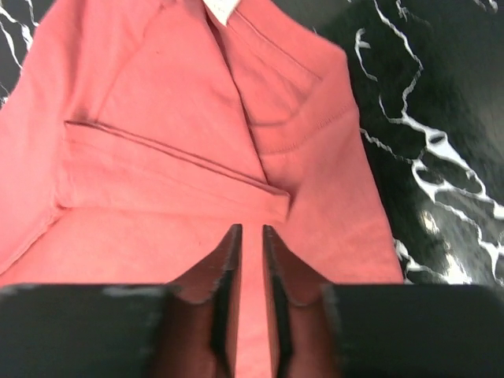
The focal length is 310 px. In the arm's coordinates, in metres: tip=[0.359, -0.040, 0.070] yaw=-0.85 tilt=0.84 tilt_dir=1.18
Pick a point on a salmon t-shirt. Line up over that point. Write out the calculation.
Salmon t-shirt: pixel (160, 125)
Going straight down, the gripper lands at: (285, 214)
Gap right in the picture ≈ -0.099 m
Gap up in the picture ≈ 0.057 m
Picture right, in the arm's axes = (cos(yaw), sin(yaw)) = (cos(-0.85), sin(-0.85)) = (0.660, -0.751)
Picture up, in the arm's axes = (-sin(yaw), cos(yaw)) = (0.751, 0.660)
Move = gap right × picture right + gap up × picture up = -0.099 × (0.660, -0.751) + 0.057 × (0.751, 0.660) = (-0.023, 0.112) m
New position = tip + move = (0.359, -0.040) + (-0.023, 0.112) = (0.336, 0.072) m
Length of the move = √((-0.023)² + 0.112²) = 0.114 m
Lined up already (within 0.02 m)? 0.114 ≥ 0.02, so no
